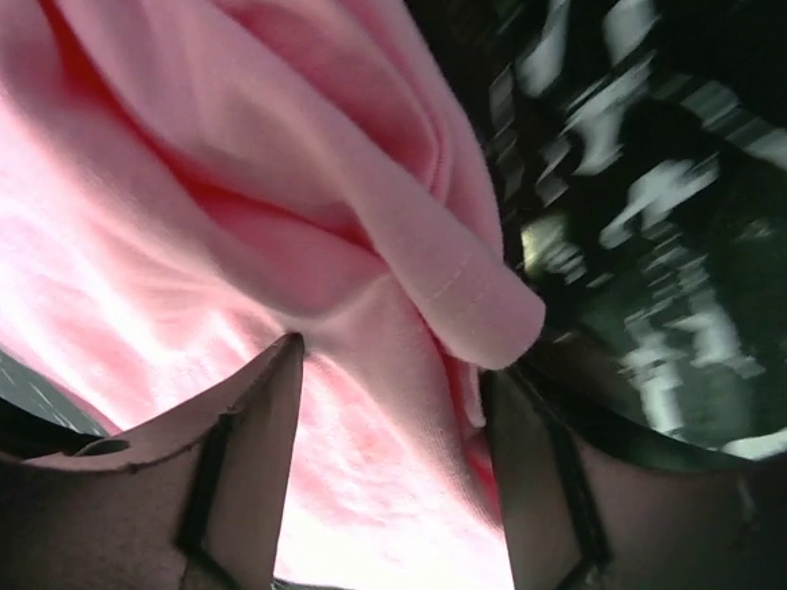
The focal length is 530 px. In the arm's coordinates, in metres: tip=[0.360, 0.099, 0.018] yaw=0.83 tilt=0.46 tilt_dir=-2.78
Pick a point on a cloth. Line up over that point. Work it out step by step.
Cloth: at (219, 157)
Going straight down, the gripper lands at: (389, 348)
Offset right in the picture ≈ -0.036 m
Offset up in the picture ≈ 0.057 m
Picture right, in the arm's axes = (cos(yaw), sin(yaw)) = (cos(0.83), sin(0.83)) = (0.675, 0.738)
Picture up, in the arm's axes = (-sin(yaw), cos(yaw)) = (-0.738, 0.675)
Move = offset right × picture right + offset up × picture up = -0.036 × (0.675, 0.738) + 0.057 × (-0.738, 0.675) = (-0.066, 0.012) m
Goal = tip + move = (0.360, 0.099) + (-0.066, 0.012) = (0.294, 0.111) m
Length of the move = √((-0.066)² + 0.012²) = 0.067 m
Lined up before moving (within 0.02 m)? 0.067 ≥ 0.02, so no
